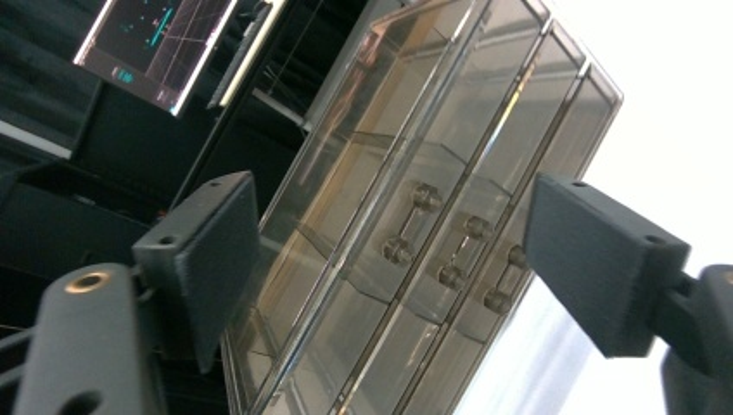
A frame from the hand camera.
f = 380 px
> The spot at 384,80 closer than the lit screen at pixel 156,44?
Yes.
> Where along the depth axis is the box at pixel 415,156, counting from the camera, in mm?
157 mm.
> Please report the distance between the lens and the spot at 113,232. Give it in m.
Somewhere near 1.03 m.
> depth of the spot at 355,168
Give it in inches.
The spot at 355,168 sits about 11 in away.
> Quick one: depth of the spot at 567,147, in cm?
It's about 19 cm away.
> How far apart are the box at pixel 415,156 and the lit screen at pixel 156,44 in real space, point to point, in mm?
I'd say 1492 mm.
